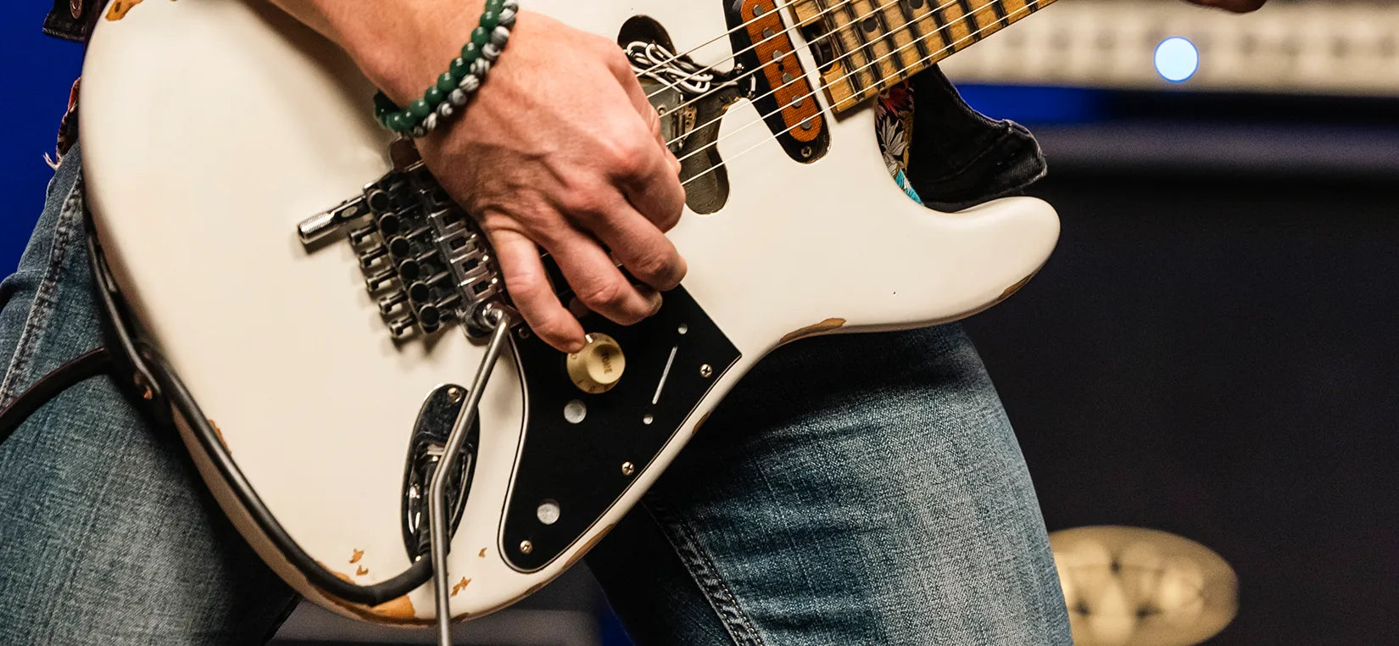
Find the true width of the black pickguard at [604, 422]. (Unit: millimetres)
76 millimetres
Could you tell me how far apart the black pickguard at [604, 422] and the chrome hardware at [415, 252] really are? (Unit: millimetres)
109 millimetres
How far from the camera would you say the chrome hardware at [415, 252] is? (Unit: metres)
0.551 metres
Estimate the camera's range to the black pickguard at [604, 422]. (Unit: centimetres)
58.8 centimetres
